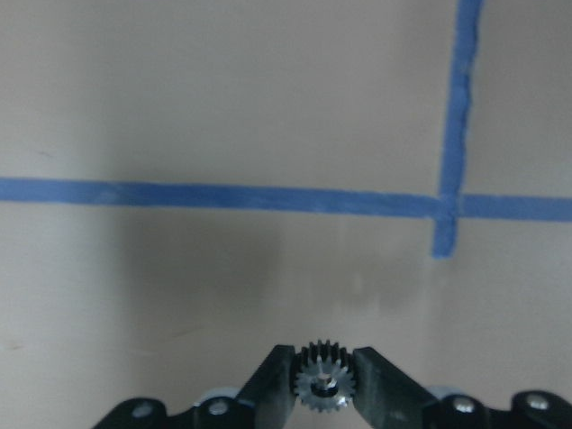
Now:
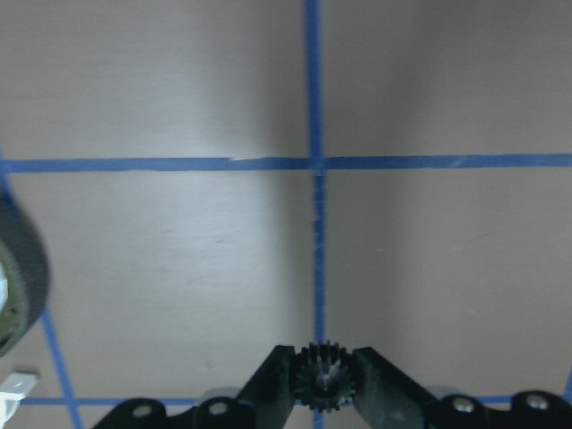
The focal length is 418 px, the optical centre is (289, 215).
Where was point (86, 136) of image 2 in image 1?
out of view
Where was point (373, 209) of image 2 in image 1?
out of view
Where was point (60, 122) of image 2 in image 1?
out of view
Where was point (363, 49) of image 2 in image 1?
out of view
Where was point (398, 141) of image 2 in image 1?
out of view
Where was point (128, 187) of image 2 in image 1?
out of view
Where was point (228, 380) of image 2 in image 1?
out of view
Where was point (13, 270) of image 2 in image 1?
out of view
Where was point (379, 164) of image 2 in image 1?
out of view
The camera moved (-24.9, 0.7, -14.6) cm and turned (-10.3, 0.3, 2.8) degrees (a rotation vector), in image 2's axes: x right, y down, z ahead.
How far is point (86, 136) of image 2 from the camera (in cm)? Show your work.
Same point in image 1: out of view, so can't triangulate
Depth ≈ 30.9 cm
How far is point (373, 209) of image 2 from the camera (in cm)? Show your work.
Same point in image 1: out of view, so can't triangulate
Depth ≈ 33.2 cm
